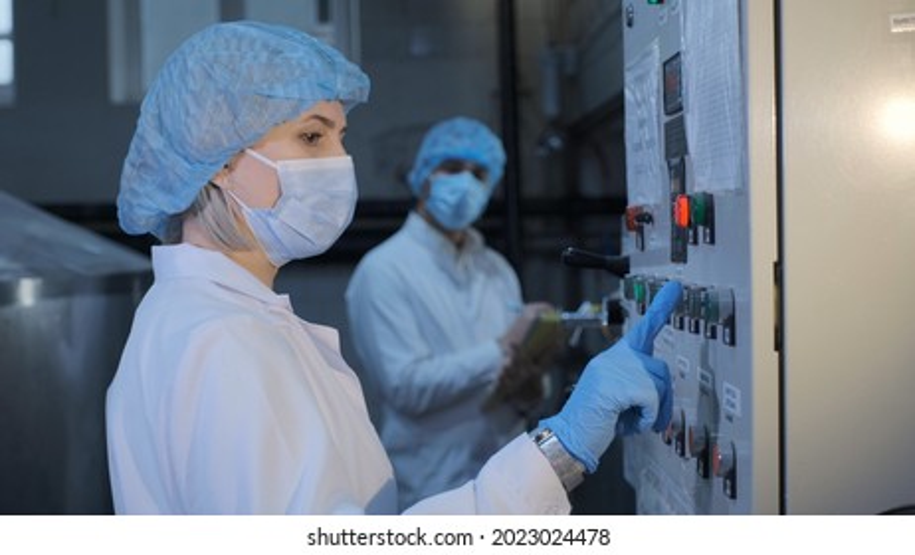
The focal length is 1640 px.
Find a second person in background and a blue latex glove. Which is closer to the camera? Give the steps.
Second person in background: at (446, 324), depth: about 321.5 cm
Blue latex glove: at (620, 389), depth: about 182.0 cm
Comparison: 182.0 < 321.5
Answer: blue latex glove
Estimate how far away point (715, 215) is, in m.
1.865
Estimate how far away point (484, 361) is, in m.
3.115
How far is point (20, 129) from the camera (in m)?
4.062
